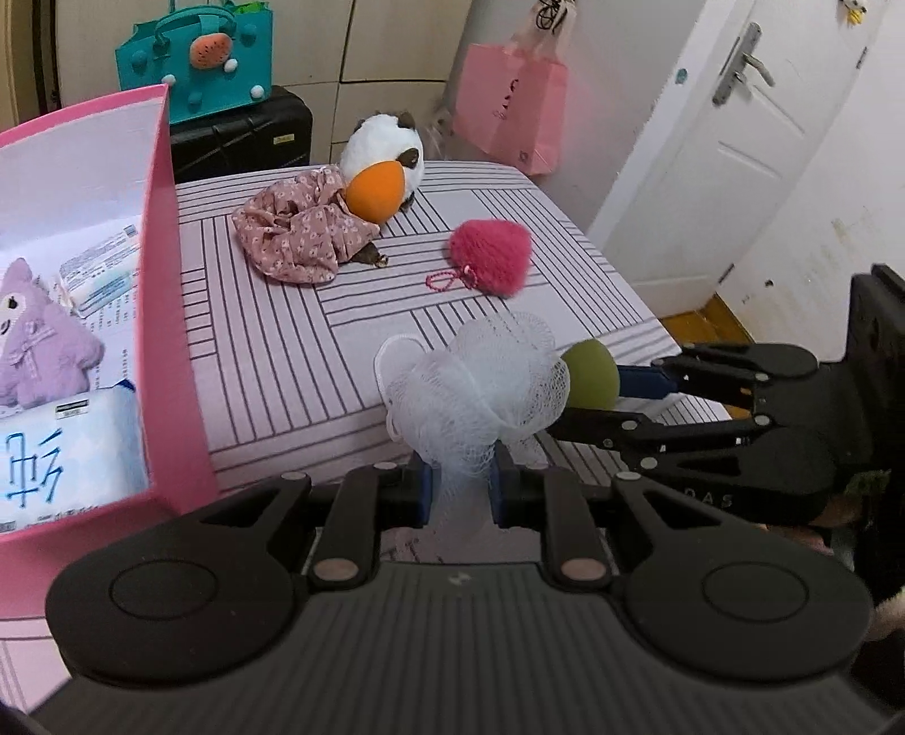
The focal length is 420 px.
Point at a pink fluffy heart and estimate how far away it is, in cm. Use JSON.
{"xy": [492, 255], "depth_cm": 29.0}
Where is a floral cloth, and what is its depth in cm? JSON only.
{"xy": [306, 232], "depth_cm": 24.5}
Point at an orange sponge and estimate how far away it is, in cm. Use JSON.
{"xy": [376, 193], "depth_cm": 27.4}
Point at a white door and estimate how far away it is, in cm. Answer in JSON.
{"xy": [736, 147], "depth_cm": 81.4}
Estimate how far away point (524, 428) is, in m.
0.14
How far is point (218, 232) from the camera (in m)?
0.28
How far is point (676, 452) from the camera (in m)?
0.16
